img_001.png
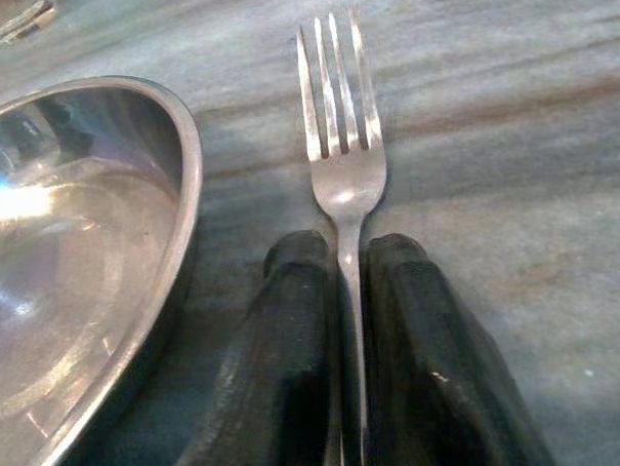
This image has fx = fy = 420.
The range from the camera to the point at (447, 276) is 9.1cm.
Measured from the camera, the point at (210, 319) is 10.3cm away.
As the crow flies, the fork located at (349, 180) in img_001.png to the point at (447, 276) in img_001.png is 4.2cm.
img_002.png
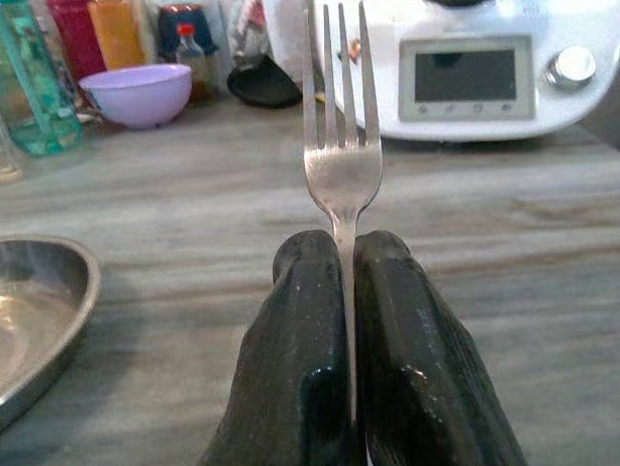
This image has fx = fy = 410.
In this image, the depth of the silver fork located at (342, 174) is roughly 12.0cm.
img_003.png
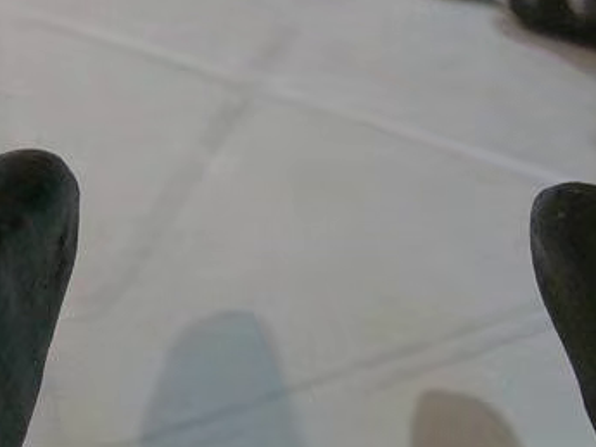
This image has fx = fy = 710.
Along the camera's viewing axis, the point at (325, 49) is 21.6cm out.
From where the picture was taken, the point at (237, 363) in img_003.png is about 13.3cm away.
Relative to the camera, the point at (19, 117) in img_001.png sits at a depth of 14.4cm.
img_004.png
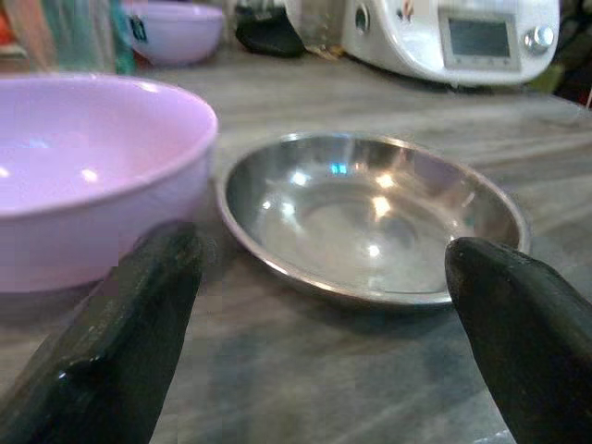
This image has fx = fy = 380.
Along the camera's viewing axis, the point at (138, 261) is 7.5cm out.
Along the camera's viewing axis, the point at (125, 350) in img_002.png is 20.0cm out.
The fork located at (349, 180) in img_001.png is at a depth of 12.0cm.
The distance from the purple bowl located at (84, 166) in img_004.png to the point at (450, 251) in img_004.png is 18.7cm.
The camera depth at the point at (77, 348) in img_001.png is 11.1cm.
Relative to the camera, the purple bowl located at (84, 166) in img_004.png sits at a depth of 19.9cm.
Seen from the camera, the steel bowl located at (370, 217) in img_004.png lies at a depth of 22.3cm.
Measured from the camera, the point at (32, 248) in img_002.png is 23.4cm away.
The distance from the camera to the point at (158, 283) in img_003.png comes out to 14.5cm.
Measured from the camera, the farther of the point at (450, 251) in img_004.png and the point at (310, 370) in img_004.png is the point at (310, 370) in img_004.png.
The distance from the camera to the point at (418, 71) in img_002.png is 37.5cm.
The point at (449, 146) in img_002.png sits 39.1cm from the camera.
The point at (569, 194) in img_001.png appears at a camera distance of 9.5cm.
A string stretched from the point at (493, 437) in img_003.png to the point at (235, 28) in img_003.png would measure 14.9cm.
